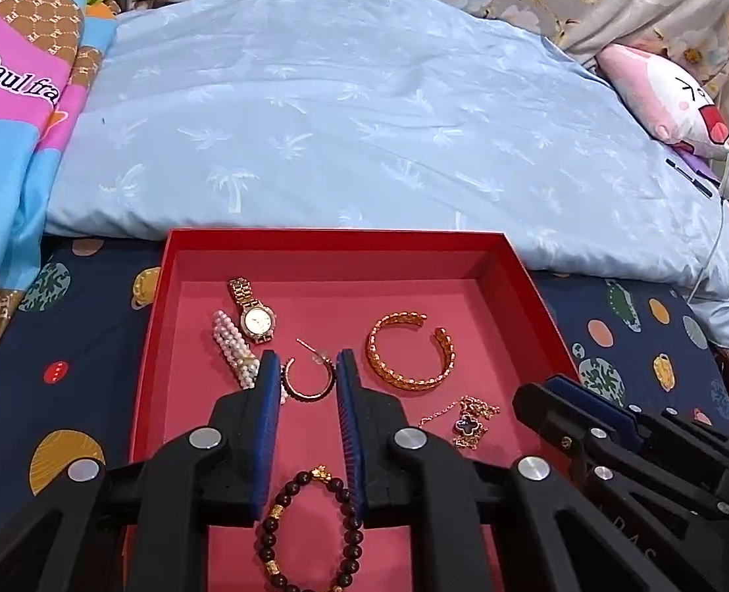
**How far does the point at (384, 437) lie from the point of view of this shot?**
8.5 cm.

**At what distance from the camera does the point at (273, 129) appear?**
34.7 cm.

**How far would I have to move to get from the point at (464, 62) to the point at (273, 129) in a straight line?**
47.1 cm.

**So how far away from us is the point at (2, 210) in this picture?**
19.2 cm.

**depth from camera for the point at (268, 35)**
54.8 cm.

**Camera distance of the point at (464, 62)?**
62.9 cm.

